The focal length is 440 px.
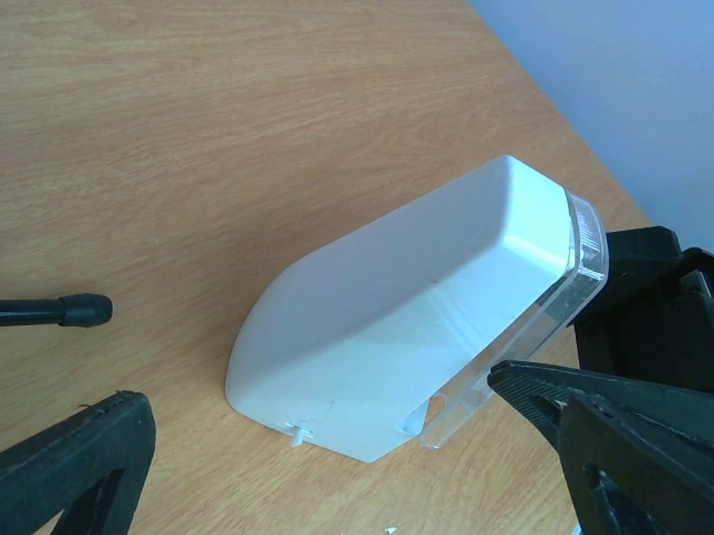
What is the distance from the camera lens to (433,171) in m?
0.434

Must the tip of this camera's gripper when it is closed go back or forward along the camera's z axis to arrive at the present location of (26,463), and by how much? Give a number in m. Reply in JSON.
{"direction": "back", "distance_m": 0.031}

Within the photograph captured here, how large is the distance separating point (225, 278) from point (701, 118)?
1.962ft

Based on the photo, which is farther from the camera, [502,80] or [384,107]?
[502,80]

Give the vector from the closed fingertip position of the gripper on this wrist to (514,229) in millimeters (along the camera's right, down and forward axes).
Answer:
(46, -44, 31)

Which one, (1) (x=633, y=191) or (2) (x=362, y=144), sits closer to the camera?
(2) (x=362, y=144)

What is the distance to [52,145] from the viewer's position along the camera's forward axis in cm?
28.3

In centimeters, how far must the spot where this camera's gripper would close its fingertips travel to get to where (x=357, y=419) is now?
13.7

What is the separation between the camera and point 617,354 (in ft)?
0.677

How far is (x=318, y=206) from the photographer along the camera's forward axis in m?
0.353

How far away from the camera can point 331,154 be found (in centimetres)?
38.5

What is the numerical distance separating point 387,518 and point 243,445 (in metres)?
0.100

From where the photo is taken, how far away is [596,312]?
220 mm

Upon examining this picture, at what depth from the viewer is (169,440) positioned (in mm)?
236

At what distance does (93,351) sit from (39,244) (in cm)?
7.3

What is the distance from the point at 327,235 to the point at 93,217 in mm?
160

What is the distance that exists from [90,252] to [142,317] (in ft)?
0.169

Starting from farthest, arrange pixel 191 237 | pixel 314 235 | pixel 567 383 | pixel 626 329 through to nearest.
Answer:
pixel 314 235
pixel 191 237
pixel 626 329
pixel 567 383

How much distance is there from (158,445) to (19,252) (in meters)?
0.136

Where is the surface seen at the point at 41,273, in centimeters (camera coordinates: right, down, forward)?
(-17.8, 0.5, 24.6)

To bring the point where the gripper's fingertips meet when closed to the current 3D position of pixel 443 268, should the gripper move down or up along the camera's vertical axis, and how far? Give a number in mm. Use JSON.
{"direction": "up", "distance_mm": 33}

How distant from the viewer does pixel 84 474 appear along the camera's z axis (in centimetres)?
7.2

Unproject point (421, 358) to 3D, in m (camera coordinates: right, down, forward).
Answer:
(0.026, 0.037, 0.171)

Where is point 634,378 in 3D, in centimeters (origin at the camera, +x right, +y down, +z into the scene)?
(12.7, 5.2, 19.5)

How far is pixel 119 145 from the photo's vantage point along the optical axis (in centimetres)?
30.3

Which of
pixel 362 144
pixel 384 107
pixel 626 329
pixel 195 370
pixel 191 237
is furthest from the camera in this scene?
pixel 384 107

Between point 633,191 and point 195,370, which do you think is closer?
point 195,370
